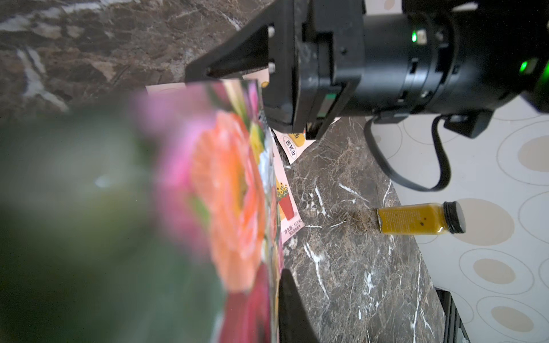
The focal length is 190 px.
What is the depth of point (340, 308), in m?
0.239
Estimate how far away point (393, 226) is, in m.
0.322
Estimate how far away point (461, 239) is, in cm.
42.7
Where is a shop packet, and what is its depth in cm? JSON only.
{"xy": [286, 205], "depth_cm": 22.1}
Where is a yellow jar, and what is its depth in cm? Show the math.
Location: (416, 220)
Opposite edges: (420, 204), (422, 234)
Size in pixels = sqrt((422 - 420)^2 + (234 - 204)^2) = 30 px
Physical size: about 4.3 cm
Distance from the camera = focal length * physical size / size in pixels = 190 * 4.3 / 30 = 27.2 cm
